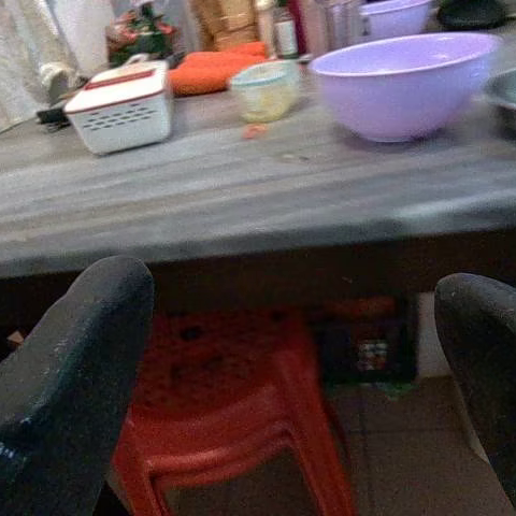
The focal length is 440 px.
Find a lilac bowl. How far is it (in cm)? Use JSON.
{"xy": [397, 88], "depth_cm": 31.0}
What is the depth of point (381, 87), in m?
0.31
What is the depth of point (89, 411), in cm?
6.7
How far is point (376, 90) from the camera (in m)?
0.31
